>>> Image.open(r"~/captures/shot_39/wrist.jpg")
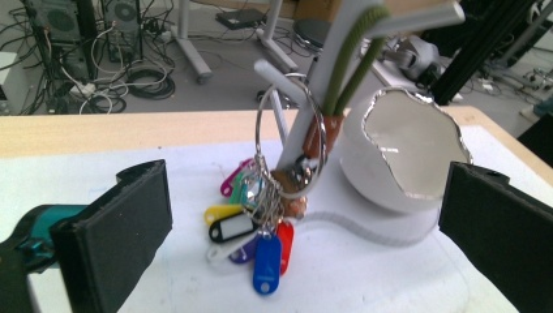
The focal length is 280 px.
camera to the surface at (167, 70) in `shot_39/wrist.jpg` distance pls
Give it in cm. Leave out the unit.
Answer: 149.6
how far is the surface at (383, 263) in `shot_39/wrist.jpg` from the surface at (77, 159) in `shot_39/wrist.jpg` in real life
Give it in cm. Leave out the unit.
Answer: 31.2
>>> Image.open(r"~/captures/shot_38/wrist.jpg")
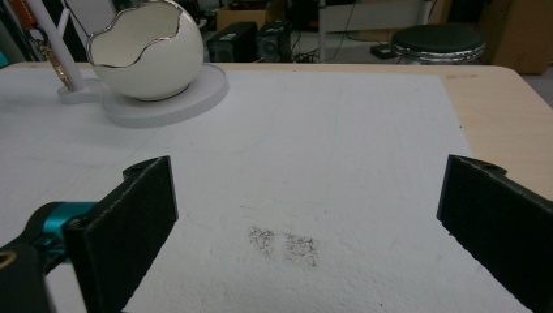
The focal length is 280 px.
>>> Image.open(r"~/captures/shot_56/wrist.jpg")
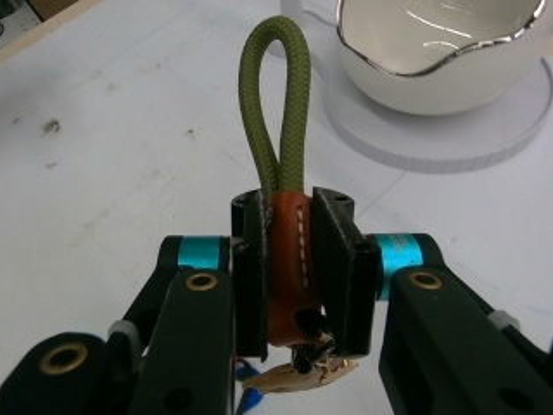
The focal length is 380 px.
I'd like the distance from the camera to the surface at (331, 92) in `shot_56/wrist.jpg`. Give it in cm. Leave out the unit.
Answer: 31.5
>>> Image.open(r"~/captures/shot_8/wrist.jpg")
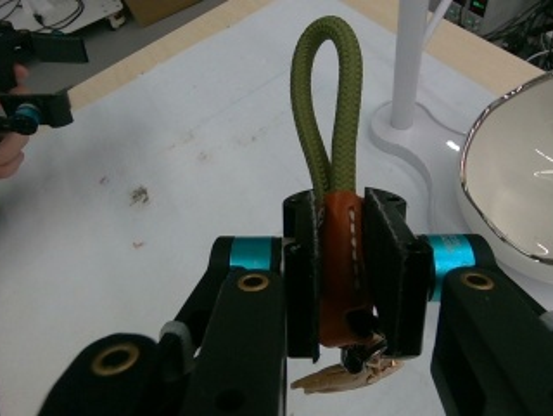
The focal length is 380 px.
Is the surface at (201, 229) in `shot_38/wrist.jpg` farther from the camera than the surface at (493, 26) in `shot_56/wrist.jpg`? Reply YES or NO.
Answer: NO
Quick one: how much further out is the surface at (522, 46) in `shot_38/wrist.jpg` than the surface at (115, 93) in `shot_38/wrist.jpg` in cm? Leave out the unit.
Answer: 120.7
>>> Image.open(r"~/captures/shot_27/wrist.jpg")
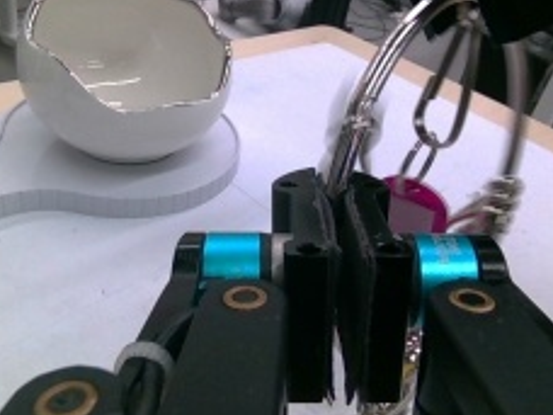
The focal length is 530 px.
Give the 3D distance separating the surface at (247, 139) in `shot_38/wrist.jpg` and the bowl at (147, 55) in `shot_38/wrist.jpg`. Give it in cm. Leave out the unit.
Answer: 13.8
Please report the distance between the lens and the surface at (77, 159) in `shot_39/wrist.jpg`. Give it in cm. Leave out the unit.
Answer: 26.6
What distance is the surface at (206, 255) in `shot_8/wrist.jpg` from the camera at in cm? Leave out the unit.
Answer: 33.1
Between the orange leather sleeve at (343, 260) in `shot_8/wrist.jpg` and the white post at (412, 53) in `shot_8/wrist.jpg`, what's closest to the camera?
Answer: orange leather sleeve
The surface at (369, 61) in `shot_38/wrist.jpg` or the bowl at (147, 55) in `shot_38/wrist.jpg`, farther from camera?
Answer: surface at (369, 61) in `shot_38/wrist.jpg`
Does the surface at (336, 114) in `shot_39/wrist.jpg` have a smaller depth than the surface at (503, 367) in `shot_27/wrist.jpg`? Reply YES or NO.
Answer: NO
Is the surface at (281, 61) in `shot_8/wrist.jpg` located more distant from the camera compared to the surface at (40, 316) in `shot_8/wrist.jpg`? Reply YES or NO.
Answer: YES
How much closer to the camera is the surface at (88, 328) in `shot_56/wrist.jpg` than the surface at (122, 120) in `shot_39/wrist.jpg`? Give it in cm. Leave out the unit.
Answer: 9.3
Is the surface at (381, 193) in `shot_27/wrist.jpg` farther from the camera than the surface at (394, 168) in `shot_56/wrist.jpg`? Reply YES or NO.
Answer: NO
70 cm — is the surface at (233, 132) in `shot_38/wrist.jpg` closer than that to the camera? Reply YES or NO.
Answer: YES
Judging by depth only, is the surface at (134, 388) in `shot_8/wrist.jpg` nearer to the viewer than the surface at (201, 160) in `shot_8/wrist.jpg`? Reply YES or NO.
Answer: YES
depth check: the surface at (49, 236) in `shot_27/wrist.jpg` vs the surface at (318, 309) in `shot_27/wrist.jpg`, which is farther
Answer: surface at (49, 236) in `shot_27/wrist.jpg`
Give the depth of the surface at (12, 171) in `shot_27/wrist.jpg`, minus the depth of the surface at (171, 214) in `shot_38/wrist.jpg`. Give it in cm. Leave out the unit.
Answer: 23.1
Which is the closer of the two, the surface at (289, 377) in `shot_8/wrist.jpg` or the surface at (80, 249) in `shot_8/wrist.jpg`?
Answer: surface at (289, 377) in `shot_8/wrist.jpg`
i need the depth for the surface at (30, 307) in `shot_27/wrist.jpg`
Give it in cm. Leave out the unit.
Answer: 26.4
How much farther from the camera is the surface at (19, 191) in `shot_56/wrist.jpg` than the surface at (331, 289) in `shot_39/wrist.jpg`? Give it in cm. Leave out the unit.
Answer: 7.8
